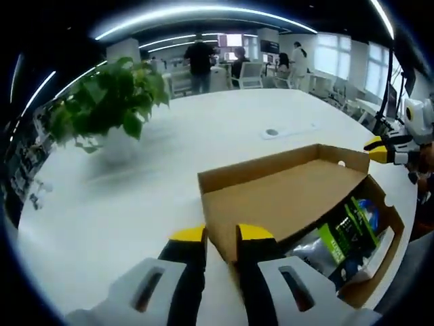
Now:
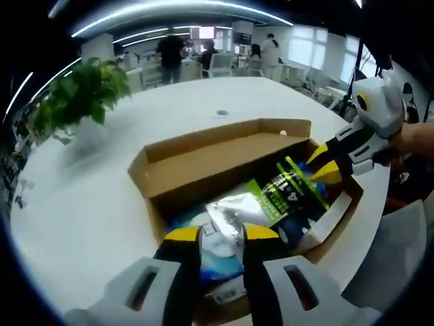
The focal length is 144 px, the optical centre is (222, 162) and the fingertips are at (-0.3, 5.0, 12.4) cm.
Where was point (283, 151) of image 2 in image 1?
[350, 193]
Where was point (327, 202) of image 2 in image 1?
[377, 239]
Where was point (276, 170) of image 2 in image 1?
[344, 212]
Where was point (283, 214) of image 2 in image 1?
[346, 256]
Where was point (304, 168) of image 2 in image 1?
[364, 207]
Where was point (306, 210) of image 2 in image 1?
[362, 249]
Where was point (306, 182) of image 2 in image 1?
[365, 221]
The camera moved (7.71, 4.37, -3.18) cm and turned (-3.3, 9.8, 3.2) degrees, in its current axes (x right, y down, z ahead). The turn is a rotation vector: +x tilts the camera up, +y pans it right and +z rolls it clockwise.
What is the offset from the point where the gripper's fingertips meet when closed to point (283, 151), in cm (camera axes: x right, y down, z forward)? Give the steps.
Match in image 1: (350, 193)
Lens distortion: too large to triangulate
Depth by eye ≈ 21.9 cm
Right of the camera ≈ 10.1 cm
Down from the camera ≈ -1.8 cm
Offset = (right, down, depth) - fingertips = (10.1, -1.8, 21.9) - (-0.3, 5.0, 12.4) = (10.4, -6.8, 9.5) cm
Between the fingers? no
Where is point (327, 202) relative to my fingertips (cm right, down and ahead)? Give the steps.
Match in image 1: (377, 239)
Lens distortion: too large to triangulate
Depth by eye ≈ 18.0 cm
Right of the camera ≈ 17.2 cm
Down from the camera ≈ 6.6 cm
Offset = (right, down, depth) - fingertips = (17.2, 6.6, 18.0) - (-0.3, 5.0, 12.4) = (17.5, 1.6, 5.6) cm
Between the fingers? no
